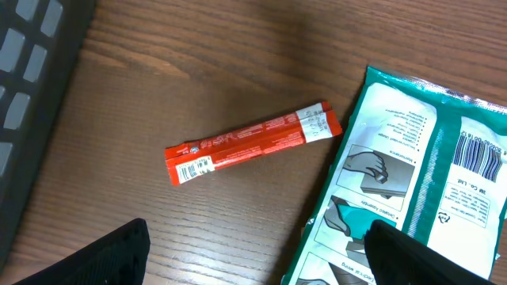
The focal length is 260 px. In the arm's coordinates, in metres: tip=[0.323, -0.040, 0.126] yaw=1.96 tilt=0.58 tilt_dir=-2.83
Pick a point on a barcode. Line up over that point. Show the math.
Barcode: pixel (478, 154)
Where the gripper would land: (246, 198)
Gap right in the image ≈ 0.183 m
Gap up in the image ≈ 0.038 m
Image right, in the arm's axes = (cos(yaw), sin(yaw)) = (cos(1.96), sin(1.96)) = (-0.379, 0.925)
Image up, in the arm's axes = (-sin(yaw), cos(yaw)) = (-0.925, -0.379)
Move = gap right × image right + gap up × image up = 0.183 × (-0.379, 0.925) + 0.038 × (-0.925, -0.379) = (-0.105, 0.155) m
Target = tip + move = (0.323, -0.040) + (-0.105, 0.155) = (0.218, 0.115) m
Length of the move = √((-0.105)² + 0.155²) = 0.187 m
Lined up before the move (within 0.02 m)? 0.187 ≥ 0.02, so no
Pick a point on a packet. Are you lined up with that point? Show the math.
Packet: pixel (196, 157)
Where the gripper would land: (246, 198)
Gap right in the image ≈ -0.044 m
Gap up in the image ≈ 0.035 m
Image right, in the arm's axes = (cos(yaw), sin(yaw)) = (cos(1.96), sin(1.96)) = (-0.379, 0.925)
Image up, in the arm's axes = (-sin(yaw), cos(yaw)) = (-0.925, -0.379)
Move = gap right × image right + gap up × image up = -0.044 × (-0.379, 0.925) + 0.035 × (-0.925, -0.379) = (-0.016, -0.054) m
Target = tip + move = (0.323, -0.040) + (-0.016, -0.054) = (0.307, -0.094) m
Length of the move = √((-0.016)² + (-0.054)²) = 0.056 m
Lined up (within 0.02 m)? 0.056 ≥ 0.02, so no
